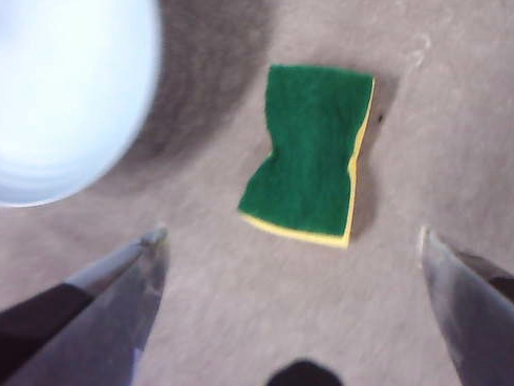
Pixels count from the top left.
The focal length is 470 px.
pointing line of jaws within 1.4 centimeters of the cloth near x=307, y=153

no

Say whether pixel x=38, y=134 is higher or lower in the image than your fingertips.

higher

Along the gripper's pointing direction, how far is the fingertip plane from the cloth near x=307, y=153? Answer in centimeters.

13.8 centimeters

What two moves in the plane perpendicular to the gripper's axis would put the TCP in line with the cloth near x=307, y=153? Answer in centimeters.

right: 0.7 centimeters and down: 2.9 centimeters

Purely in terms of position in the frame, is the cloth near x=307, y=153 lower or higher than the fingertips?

higher

